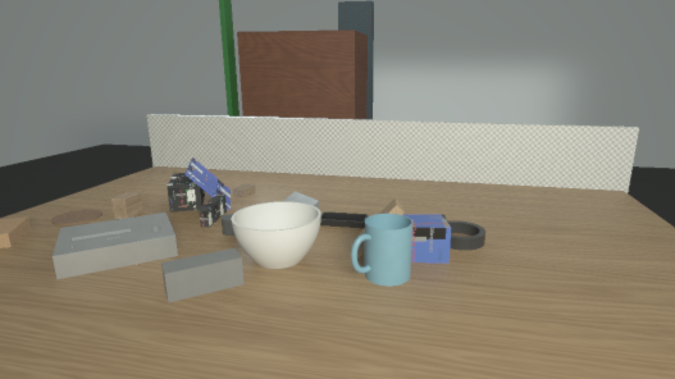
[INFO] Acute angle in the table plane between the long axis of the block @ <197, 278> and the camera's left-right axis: 27°
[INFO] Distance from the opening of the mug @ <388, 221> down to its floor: 3.5in
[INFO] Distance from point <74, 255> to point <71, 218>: 12.9in
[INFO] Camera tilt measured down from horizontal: 16°
